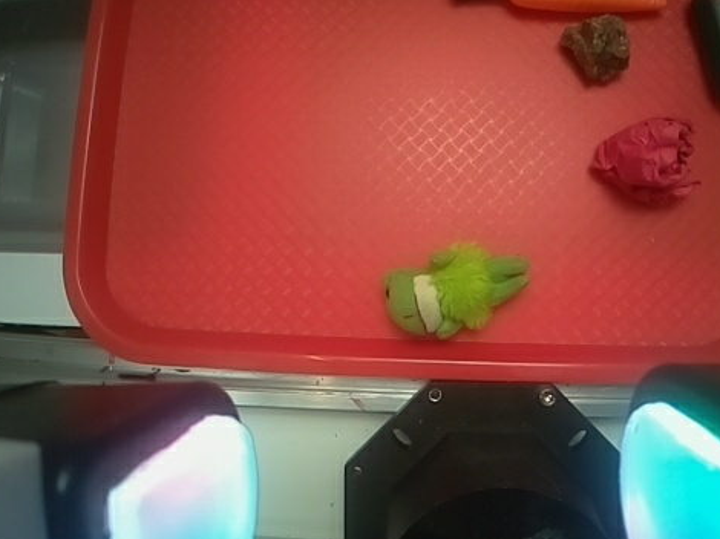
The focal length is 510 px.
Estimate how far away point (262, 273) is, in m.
0.29
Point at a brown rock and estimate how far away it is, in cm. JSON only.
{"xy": [596, 49], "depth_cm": 27.4}
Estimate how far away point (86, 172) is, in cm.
28.5
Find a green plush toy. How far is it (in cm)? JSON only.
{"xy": [454, 288], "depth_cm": 25.5}
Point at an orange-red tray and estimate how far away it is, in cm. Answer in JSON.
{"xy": [294, 111], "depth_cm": 30.1}
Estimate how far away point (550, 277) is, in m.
0.29
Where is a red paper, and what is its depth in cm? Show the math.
Pixel: (647, 158)
Opposite edges: (590, 169), (690, 157)
Apparent span = sqrt((690 - 590)^2 + (169 - 157)^2) = 101 px
Actual span ≈ 5.2 cm
Depth = focal length * actual span / apparent span = 510 * 5.2 / 101 = 26.3 cm
